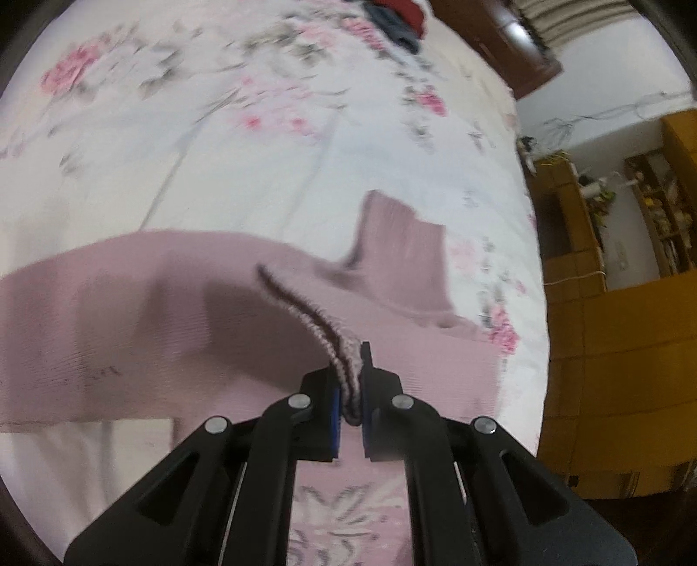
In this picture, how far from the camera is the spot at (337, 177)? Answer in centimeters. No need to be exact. 30 cm
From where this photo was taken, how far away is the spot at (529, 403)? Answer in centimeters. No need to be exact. 53 cm
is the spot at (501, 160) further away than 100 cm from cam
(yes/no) no
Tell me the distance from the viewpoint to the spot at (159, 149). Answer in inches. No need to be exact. 7 in
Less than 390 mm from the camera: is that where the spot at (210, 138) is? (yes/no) yes
